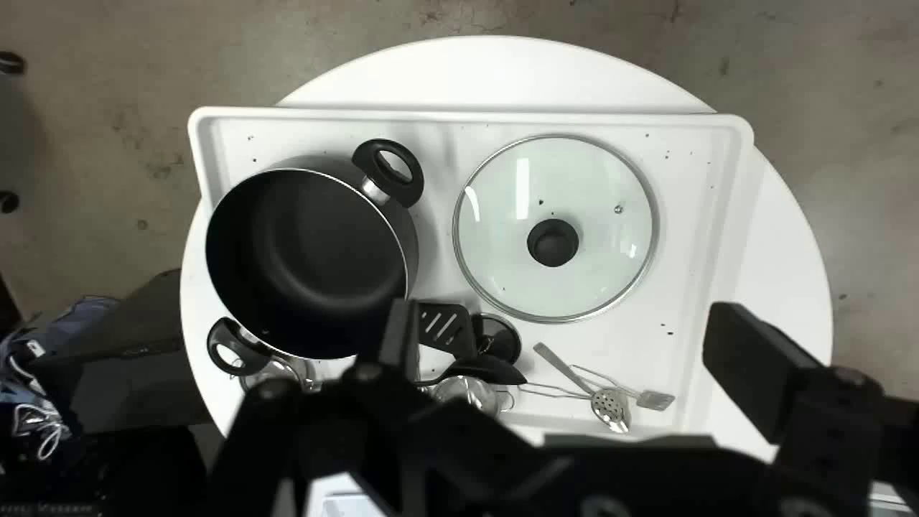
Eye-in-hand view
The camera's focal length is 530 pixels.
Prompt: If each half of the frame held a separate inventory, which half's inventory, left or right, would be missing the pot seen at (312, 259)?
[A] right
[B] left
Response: A

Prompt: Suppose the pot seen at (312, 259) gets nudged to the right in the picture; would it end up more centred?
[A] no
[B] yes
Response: B

